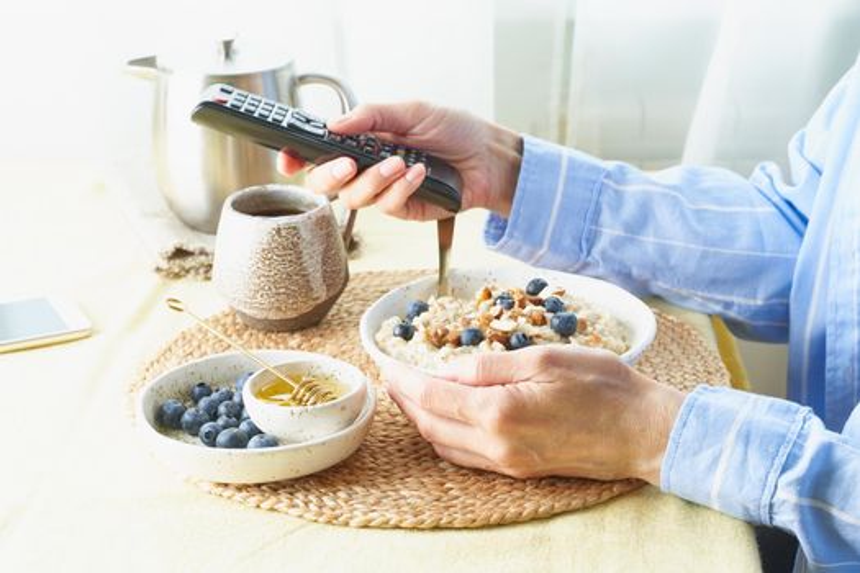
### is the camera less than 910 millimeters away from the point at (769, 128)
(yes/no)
No.

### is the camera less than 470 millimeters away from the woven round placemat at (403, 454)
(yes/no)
No.

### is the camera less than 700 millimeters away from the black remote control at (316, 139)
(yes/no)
No.

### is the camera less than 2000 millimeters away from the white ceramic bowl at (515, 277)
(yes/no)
Yes.

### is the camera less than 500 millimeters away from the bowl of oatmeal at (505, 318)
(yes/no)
No.

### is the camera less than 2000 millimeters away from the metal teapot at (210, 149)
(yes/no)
Yes.

